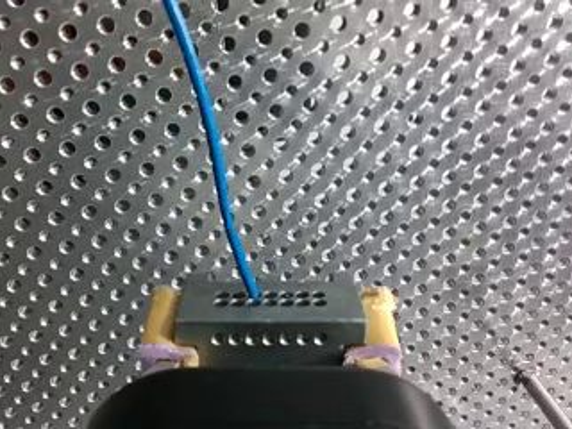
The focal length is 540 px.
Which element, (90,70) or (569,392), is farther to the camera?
(569,392)

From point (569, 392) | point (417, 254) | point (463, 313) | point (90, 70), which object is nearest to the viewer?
point (90, 70)

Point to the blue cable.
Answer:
[218,161]

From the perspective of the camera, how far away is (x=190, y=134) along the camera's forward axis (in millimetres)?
309

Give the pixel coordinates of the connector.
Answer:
(269, 313)

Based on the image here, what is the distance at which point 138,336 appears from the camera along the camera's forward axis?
0.361 metres

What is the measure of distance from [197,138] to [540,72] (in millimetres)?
201

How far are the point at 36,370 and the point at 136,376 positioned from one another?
2.69 inches

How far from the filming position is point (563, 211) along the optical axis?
362mm

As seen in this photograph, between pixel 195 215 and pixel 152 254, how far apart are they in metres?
0.039

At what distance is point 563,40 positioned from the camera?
313mm

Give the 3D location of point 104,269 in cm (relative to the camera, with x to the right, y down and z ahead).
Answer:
(-11.6, 3.5, 33.9)

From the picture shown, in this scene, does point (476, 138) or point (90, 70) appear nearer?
point (90, 70)

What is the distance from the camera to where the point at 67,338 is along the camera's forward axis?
0.354 metres

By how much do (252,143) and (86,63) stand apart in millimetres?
99

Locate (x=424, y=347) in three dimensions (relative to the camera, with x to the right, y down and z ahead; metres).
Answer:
(0.101, 0.097, 0.394)

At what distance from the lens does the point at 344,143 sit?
0.321 m

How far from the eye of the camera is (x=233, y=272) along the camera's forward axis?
0.351 m

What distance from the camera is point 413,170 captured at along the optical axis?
335 mm
